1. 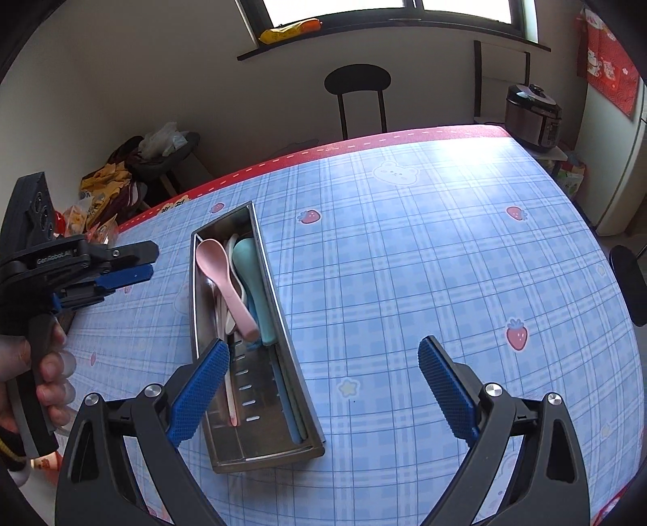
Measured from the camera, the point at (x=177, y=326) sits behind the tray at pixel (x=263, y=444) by 99 mm.
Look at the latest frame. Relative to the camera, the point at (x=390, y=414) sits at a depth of 173 mm.
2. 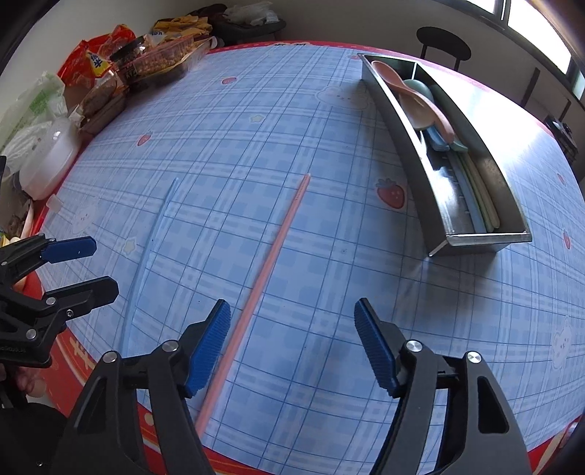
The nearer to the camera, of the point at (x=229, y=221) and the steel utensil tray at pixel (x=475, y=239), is the steel utensil tray at pixel (x=475, y=239).
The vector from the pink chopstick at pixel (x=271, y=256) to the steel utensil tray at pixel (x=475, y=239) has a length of 139 mm.
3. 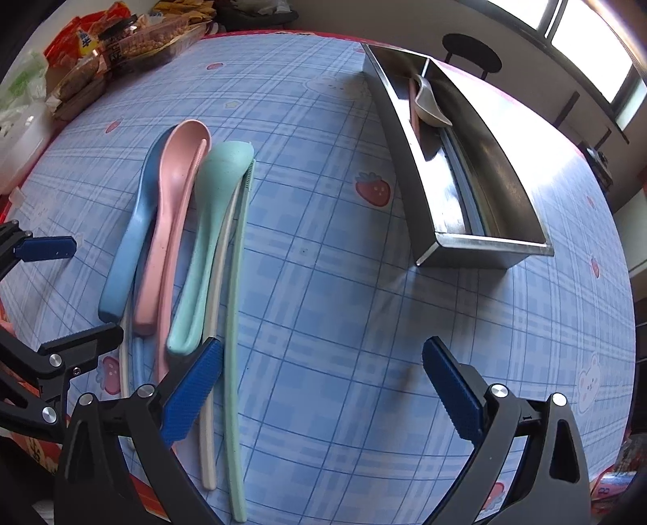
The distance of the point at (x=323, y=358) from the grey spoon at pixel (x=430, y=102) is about 251 mm.
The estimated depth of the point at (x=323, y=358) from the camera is 118 mm.
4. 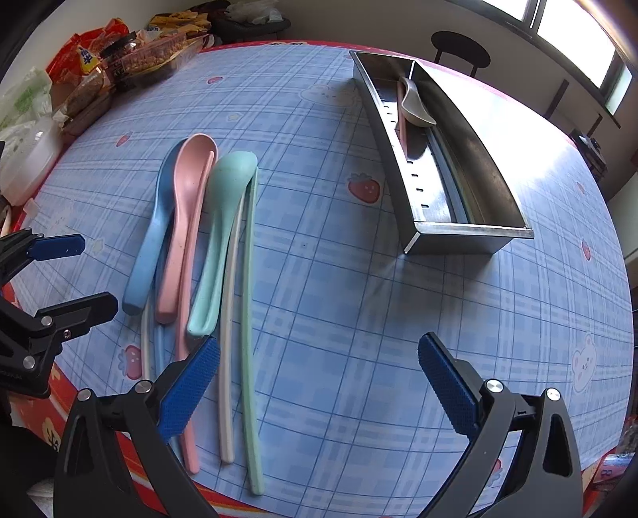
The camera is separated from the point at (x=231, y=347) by 131 mm.
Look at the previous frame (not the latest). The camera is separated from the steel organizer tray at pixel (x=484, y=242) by 103 mm.
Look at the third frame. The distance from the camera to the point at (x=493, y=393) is 62 mm.
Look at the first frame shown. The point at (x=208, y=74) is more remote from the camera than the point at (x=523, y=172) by 475 mm.
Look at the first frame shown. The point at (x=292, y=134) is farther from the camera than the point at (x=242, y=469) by 914 mm.
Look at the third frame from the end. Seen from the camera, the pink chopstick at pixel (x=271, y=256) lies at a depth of 158 mm.
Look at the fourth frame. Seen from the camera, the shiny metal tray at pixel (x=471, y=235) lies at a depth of 118 mm.
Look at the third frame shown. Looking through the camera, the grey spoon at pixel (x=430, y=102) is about 194 mm away.
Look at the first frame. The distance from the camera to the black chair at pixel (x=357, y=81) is 714 mm.
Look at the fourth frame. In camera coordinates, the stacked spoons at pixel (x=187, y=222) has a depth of 147 mm.
